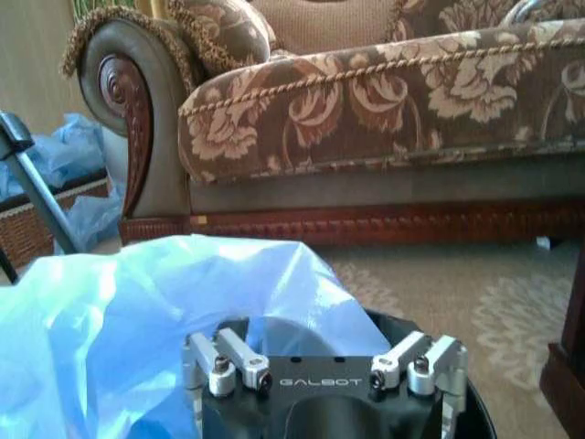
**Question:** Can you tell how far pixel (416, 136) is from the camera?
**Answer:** 70 cm

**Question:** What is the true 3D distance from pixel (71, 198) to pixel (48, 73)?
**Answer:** 128 cm

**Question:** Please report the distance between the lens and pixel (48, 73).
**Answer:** 204 cm

